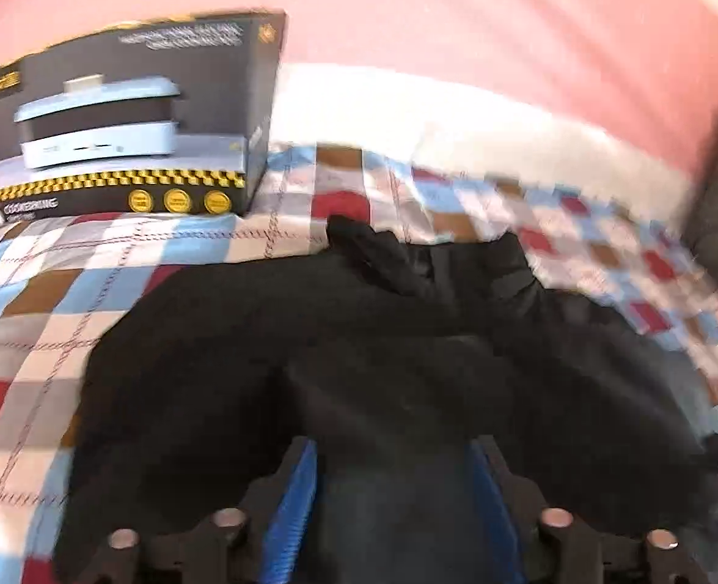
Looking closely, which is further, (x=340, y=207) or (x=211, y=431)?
(x=340, y=207)

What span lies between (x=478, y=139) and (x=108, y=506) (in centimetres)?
68.9

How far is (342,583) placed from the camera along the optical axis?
0.394 ft

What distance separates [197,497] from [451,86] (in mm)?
637

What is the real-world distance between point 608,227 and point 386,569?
730mm

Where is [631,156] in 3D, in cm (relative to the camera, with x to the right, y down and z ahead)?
(56.6, -31.6, 61.2)

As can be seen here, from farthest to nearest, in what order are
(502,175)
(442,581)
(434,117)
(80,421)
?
1. (502,175)
2. (434,117)
3. (80,421)
4. (442,581)

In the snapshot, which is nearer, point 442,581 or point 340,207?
point 442,581

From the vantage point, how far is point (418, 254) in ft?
1.087

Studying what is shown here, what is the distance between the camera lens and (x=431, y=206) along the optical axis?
51.6 cm

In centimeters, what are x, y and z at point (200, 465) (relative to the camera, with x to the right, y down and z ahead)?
(-7.8, 7.9, 15.4)

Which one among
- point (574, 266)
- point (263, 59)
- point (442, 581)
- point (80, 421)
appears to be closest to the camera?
point (442, 581)

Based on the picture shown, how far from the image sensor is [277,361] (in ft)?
0.702

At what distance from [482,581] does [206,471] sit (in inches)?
5.53

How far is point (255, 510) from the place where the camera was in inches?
2.97

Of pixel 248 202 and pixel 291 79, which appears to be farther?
pixel 291 79

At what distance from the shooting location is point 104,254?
0.342m

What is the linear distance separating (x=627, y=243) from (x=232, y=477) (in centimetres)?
75.1

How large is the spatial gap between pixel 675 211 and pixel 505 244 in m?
0.754

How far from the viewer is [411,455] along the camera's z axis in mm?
152

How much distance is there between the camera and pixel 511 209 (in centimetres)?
57.7

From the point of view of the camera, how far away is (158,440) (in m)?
0.158

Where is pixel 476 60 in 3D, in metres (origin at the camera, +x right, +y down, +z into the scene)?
(0.182, -0.393, 0.517)
